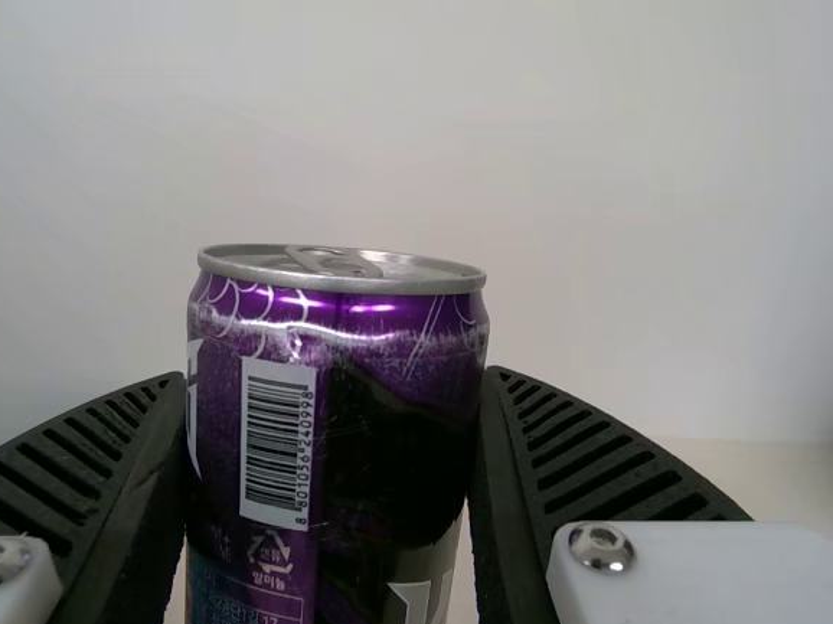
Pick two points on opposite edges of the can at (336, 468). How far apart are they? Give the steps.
Real span ~ 5.0 cm
Edges: (193, 467), (469, 470)
Span in pixels = sqrt((469 - 193)**2 + (470 - 467)**2) = 276 px
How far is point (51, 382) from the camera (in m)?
0.350
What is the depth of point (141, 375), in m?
0.348
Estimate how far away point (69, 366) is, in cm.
34.3
